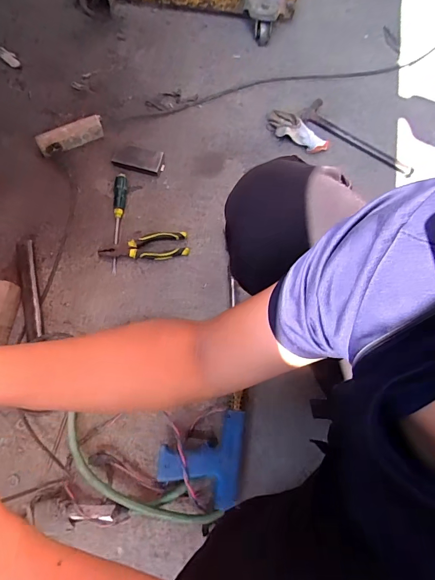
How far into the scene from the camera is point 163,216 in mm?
867

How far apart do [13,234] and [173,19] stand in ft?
2.400

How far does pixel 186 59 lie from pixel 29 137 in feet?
1.535

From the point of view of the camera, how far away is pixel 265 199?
46.8 centimetres

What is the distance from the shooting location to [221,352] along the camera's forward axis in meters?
0.395

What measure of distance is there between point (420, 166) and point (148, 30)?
0.825 metres

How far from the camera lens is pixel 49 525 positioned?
0.650 meters

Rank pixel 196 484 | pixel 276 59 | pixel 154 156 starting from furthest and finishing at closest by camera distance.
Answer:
pixel 276 59
pixel 154 156
pixel 196 484

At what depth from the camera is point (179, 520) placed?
667mm

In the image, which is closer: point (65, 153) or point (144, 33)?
point (65, 153)

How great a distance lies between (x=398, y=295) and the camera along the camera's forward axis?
250 millimetres

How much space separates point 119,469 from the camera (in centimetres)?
71.8

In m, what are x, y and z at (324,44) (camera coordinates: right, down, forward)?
(0.281, -0.645, 0.986)

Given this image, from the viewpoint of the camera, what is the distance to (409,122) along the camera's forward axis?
96.7 cm

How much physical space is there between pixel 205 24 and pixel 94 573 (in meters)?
1.213

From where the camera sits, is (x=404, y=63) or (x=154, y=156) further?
(x=404, y=63)

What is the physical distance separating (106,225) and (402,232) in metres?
0.721

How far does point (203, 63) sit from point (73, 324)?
780 mm

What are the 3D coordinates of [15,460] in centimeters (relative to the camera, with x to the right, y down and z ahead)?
(-38.3, 32.2, 70.9)

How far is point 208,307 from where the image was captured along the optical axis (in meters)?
0.822

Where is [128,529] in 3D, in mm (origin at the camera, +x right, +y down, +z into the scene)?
(-162, 436, 683)

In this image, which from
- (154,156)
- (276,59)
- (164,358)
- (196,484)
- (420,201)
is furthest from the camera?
(276,59)

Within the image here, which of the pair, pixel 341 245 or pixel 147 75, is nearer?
pixel 341 245
